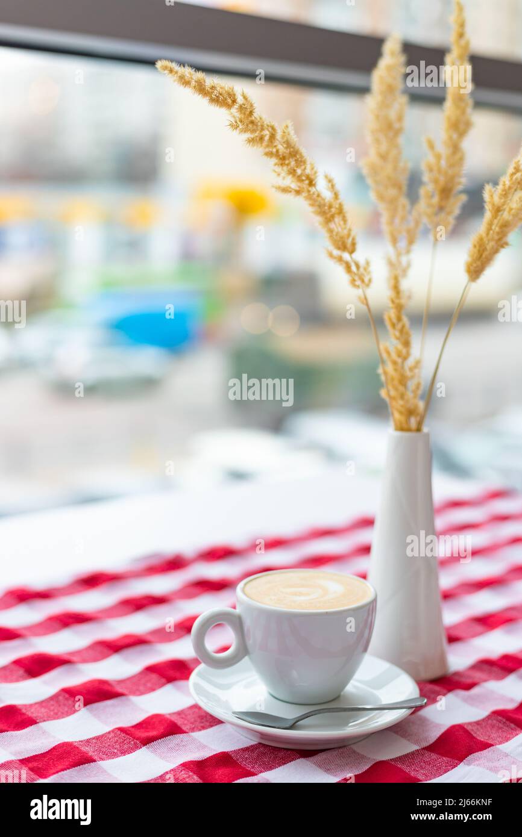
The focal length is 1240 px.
Which of these two is the bigger thing: the white saucer, the latte art swirl?
the white saucer
Need to know how long the white ceramic vase is before moving on.
18.2 cm
check: width of the white ceramic vase < 3 cm? Reply YES or NO.
NO
Please report the distance between the lens and the dried pampas plume seen at [395, 226].
91.8 cm
Can I get the width of the white coffee cup?
8.7 cm
